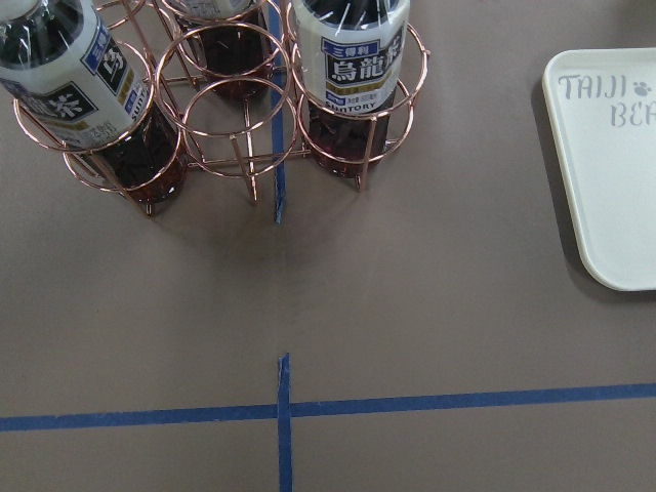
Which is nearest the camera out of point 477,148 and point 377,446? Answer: Closer: point 377,446
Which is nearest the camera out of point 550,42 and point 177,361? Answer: Closer: point 177,361
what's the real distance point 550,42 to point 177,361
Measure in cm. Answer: I'd say 43.7 cm.
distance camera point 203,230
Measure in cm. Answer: About 39.2 cm from the camera.
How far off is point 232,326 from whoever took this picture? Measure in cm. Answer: Roughly 36.8 cm from the viewpoint.
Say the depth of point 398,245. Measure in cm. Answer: About 38.8 cm.
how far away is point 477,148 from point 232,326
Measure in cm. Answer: 25.6 cm or so.
